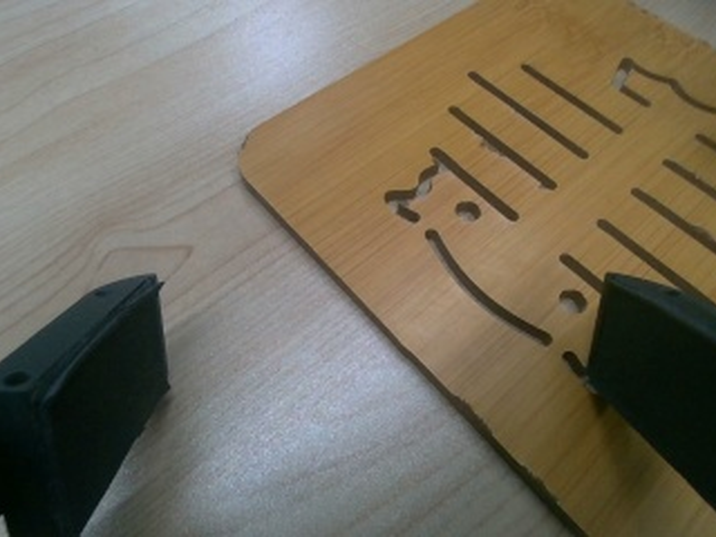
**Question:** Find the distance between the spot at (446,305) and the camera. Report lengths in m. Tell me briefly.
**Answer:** The range from the camera to the spot at (446,305) is 0.111 m.

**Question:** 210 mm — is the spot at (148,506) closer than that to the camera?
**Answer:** yes

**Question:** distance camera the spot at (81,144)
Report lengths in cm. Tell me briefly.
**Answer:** The range from the camera to the spot at (81,144) is 12.6 cm.

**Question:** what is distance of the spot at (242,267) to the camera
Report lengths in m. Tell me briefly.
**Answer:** Looking through the camera, the spot at (242,267) is about 0.112 m away.

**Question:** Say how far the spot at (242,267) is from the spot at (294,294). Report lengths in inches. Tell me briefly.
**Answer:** From the spot at (242,267) to the spot at (294,294) it is 0.6 in.

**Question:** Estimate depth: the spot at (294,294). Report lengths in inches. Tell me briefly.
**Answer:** From where the picture was taken, the spot at (294,294) is about 4.3 in away.

